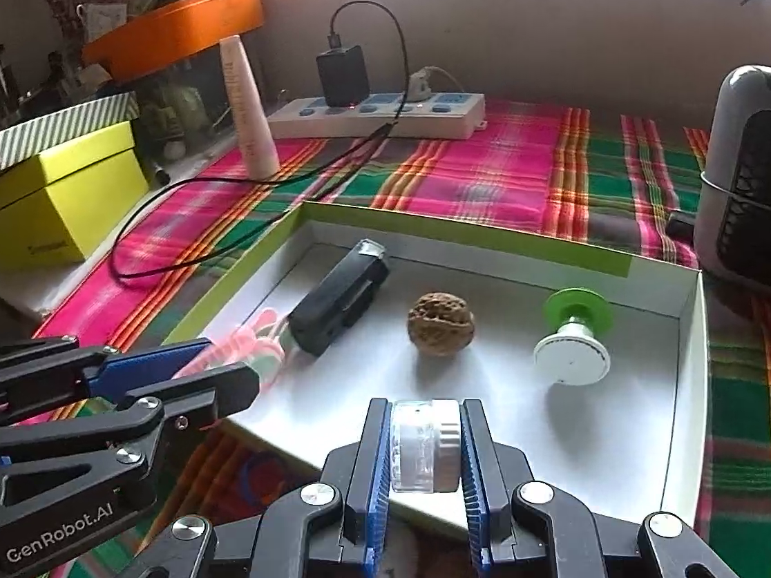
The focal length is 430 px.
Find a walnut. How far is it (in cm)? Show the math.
Pixel: (441, 320)
Edge pixels: (407, 324), (474, 324)
Size in the image = 474 - 407 = 67 px
True size: about 3.0 cm
Depth = focal length * true size / size in the image = 430 * 3.0 / 67 = 19.3 cm
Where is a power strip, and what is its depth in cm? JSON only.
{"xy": [452, 114], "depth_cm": 37.3}
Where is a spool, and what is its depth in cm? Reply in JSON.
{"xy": [567, 358], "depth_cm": 17.0}
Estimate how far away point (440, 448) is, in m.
0.101
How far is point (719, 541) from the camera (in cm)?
11.8
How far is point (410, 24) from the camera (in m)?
0.468
